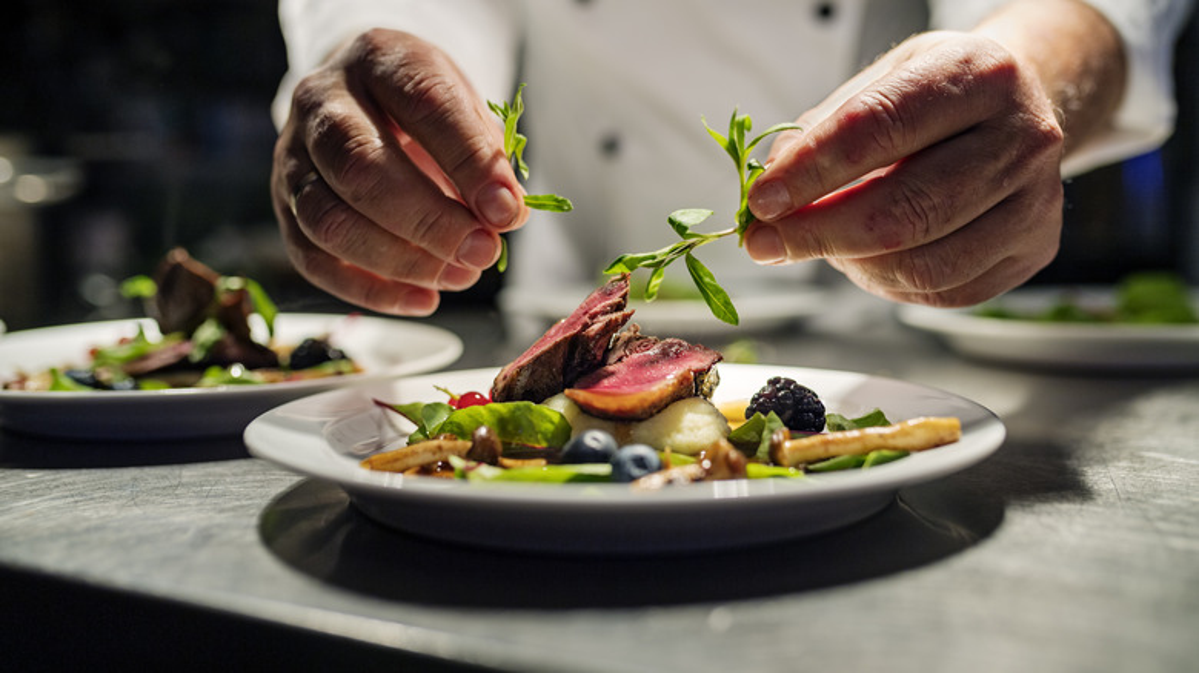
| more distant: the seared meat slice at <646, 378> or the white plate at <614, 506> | seared meat slice |
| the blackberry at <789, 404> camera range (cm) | 59.7 |
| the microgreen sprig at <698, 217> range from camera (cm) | 57.4 |
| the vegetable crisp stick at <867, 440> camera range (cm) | 54.1 |
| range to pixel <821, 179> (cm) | 56.7 |
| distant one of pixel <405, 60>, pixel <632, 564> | pixel <405, 60> |
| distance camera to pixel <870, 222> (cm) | 58.4 |
